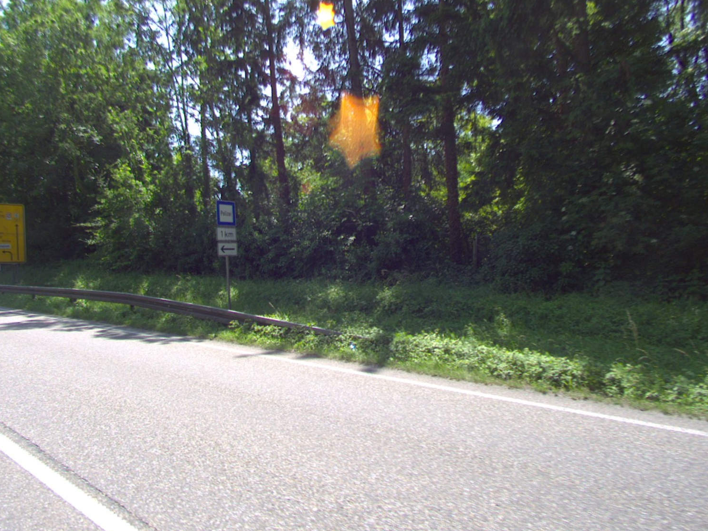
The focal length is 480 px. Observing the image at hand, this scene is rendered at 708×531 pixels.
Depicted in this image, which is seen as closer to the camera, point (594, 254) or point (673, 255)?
point (673, 255)

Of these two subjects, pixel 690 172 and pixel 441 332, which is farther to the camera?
pixel 690 172

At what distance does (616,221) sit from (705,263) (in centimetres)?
242

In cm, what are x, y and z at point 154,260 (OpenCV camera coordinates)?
(-856, -22, 1968)

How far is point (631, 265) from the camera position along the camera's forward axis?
1036 cm

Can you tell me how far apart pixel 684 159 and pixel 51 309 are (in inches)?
713

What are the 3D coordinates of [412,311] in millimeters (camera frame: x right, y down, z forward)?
(1251, 981, 10616)

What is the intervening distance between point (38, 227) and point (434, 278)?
93.7 ft

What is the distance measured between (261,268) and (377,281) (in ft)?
15.5

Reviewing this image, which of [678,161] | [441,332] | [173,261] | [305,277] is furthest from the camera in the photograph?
[173,261]

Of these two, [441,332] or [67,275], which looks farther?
[67,275]

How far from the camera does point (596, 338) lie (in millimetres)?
8383

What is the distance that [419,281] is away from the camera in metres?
13.0

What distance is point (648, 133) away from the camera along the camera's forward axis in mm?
10599

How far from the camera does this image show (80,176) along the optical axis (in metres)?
27.9

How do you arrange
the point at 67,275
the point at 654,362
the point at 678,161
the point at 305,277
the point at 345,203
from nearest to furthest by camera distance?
the point at 654,362 < the point at 678,161 < the point at 305,277 < the point at 345,203 < the point at 67,275

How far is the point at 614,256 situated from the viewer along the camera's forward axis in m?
10.5

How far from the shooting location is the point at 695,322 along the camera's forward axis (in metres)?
8.05

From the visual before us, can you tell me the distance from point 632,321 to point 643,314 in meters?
0.22

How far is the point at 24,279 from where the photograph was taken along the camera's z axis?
26370 mm

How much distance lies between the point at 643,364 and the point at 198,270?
16.0 m

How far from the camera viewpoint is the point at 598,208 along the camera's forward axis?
34.0 ft

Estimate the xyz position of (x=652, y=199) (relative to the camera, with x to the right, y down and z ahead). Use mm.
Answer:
(5900, -1278, 10091)
